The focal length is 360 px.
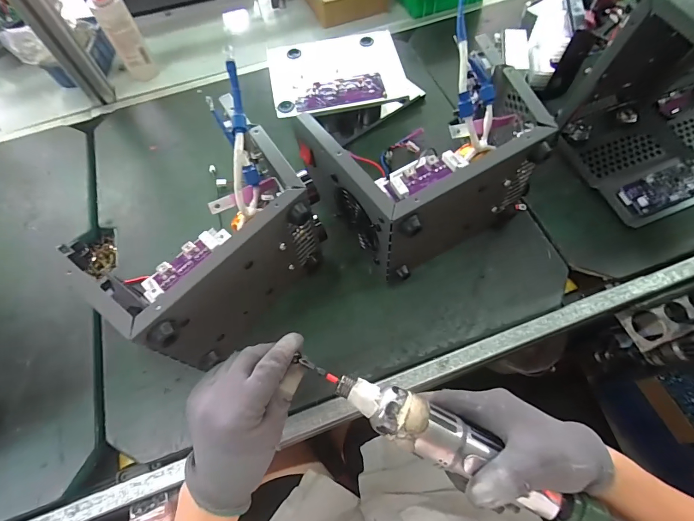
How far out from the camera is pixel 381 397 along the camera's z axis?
0.285 metres

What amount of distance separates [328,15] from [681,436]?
112.9 cm

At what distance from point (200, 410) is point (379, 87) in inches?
18.86

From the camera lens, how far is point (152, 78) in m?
0.673

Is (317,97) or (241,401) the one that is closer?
(241,401)

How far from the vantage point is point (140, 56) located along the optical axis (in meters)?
0.640

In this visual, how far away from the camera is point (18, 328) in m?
0.468

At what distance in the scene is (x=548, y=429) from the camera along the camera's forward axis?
0.896 ft

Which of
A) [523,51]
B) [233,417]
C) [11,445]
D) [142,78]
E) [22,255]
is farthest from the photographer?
[142,78]

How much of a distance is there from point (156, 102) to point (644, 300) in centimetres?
82.4

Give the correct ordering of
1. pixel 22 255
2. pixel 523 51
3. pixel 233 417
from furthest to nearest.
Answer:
pixel 523 51 > pixel 22 255 > pixel 233 417

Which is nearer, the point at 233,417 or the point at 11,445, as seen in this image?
the point at 233,417

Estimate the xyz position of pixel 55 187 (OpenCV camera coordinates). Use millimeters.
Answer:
(-468, -117, 572)

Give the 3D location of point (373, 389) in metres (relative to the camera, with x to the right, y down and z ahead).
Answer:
(0.021, 0.106, 0.292)

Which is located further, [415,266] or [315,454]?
[315,454]

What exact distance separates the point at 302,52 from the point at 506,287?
47.2 centimetres

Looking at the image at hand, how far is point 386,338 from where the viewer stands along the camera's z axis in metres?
0.438

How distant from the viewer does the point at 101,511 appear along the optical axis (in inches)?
14.71

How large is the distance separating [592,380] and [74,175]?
4.122ft

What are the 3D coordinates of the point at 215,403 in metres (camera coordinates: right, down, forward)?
(-0.100, 0.109, 0.272)

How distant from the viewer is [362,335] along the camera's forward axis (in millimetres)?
442

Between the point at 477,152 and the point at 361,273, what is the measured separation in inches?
8.03

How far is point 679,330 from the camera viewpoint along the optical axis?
1.485 feet
